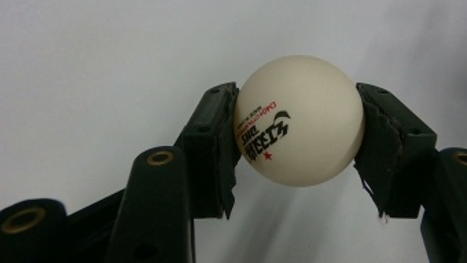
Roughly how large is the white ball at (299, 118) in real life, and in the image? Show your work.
Real size ≈ 3.2 cm
Edge pixels: (299, 55), (299, 185)
Size in pixels = 185 - 55 = 130 px
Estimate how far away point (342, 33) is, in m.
0.194
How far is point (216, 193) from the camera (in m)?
0.074
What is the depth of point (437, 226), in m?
0.066
